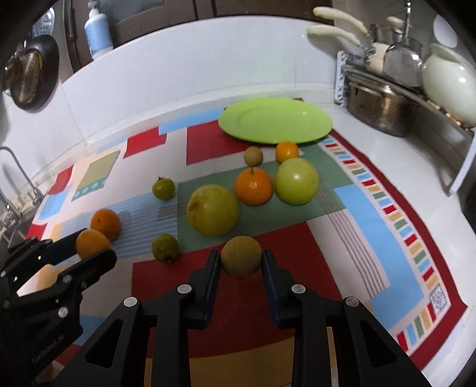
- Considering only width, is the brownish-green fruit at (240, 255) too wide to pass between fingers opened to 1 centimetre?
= yes
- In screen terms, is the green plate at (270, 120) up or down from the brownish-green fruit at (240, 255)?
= up
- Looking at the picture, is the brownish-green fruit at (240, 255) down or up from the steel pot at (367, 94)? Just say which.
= down
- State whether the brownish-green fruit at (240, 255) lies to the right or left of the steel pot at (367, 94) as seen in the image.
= left
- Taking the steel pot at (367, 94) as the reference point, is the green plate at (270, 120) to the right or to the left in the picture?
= left
